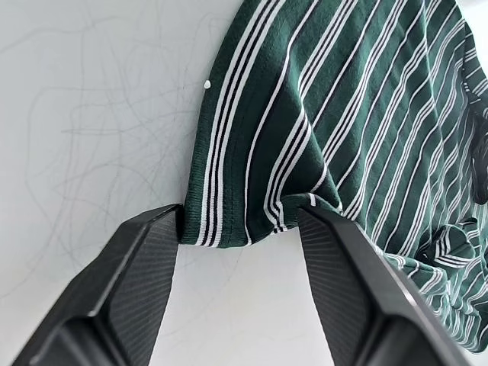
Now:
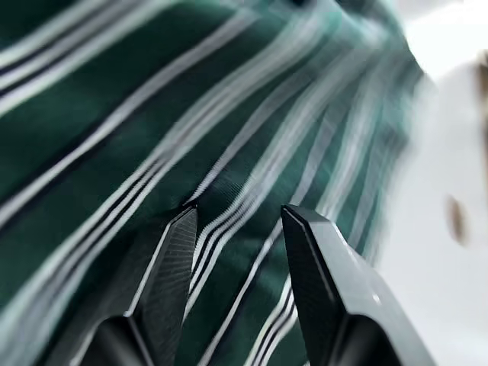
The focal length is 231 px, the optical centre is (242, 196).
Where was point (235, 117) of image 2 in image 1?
out of view
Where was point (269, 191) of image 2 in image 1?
out of view
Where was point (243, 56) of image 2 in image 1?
out of view
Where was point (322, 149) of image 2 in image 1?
out of view
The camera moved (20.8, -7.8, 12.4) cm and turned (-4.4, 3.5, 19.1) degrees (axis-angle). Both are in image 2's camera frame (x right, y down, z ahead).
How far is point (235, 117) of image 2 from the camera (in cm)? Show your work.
Same point in image 1: out of view, so can't triangulate
Depth by eye ~ 10.6 cm
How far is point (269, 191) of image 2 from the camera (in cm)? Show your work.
Same point in image 1: out of view, so can't triangulate
Depth by eye ~ 11.4 cm
